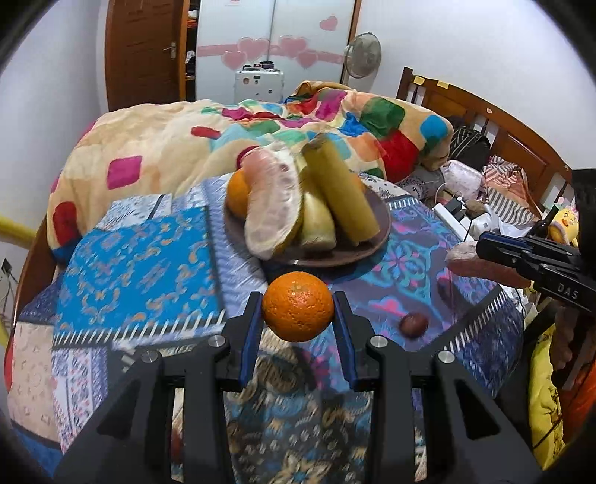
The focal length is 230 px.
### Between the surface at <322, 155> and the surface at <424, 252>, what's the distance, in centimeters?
about 16.9 cm

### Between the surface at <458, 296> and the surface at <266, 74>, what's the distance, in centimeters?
about 171.5 cm

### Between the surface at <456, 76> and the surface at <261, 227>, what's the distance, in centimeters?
about 160.6 cm

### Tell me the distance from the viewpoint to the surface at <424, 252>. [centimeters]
about 25.0 cm

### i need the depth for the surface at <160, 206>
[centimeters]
about 35.3 cm

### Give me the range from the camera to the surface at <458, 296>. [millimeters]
about 204 mm

